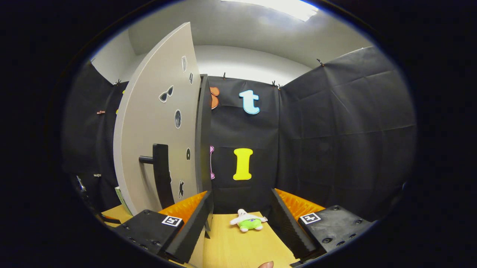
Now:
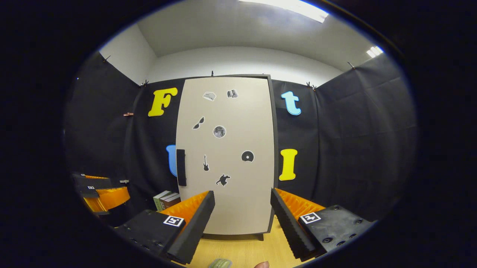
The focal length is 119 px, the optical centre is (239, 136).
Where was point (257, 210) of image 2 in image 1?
hidden
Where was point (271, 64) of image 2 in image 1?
[238, 63]
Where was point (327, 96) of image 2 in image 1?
[291, 94]
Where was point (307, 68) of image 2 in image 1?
[277, 67]
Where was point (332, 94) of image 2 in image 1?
[298, 92]
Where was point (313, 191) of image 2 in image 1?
hidden
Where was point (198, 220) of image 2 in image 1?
on the gripper
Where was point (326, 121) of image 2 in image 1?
[289, 120]
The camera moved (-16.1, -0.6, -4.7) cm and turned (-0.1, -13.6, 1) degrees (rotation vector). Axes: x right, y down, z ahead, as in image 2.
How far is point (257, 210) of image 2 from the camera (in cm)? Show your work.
Same point in image 1: hidden, so can't triangulate
Depth ≈ 34.2 cm
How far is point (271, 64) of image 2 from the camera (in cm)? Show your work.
Same point in image 1: (238, 63)
Lens distortion: too large to triangulate
Depth ≈ 121.1 cm
